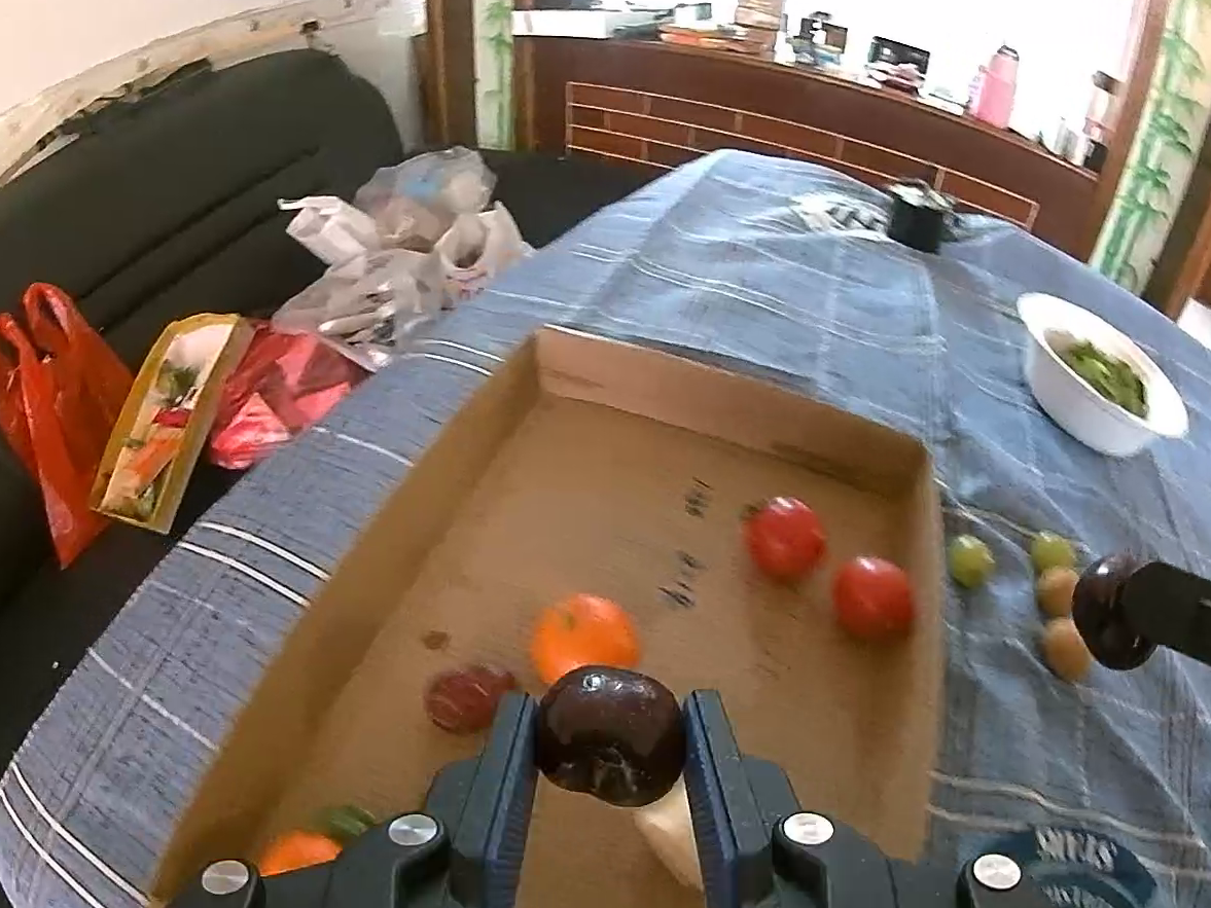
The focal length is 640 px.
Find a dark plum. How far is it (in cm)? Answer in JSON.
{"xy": [608, 735], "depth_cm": 10.9}
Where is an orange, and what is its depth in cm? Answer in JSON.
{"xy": [586, 637], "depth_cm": 20.7}
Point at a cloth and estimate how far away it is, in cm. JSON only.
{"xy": [1076, 884], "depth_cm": 17.4}
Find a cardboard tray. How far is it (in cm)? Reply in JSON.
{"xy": [732, 401], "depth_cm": 29.8}
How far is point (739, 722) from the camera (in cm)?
22.0
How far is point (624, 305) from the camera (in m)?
0.383
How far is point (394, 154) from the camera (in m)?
1.149
